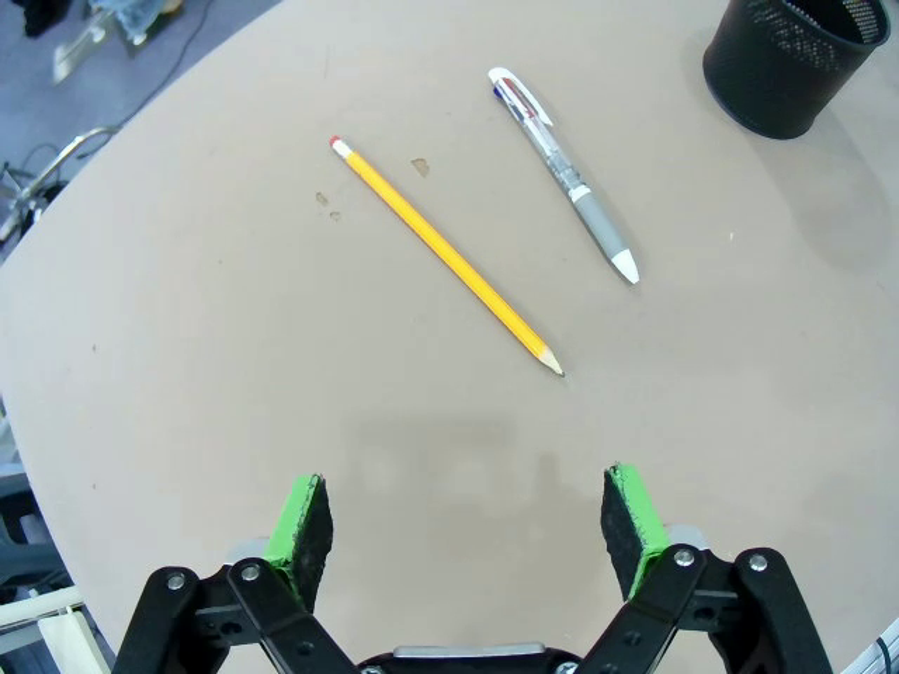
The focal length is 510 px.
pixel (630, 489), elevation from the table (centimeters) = 11.5
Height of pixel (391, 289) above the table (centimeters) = 0.0
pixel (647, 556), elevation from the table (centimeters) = 13.5
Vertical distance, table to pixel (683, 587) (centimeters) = 15.6
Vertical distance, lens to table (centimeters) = 24.8
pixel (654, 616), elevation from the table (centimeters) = 16.3
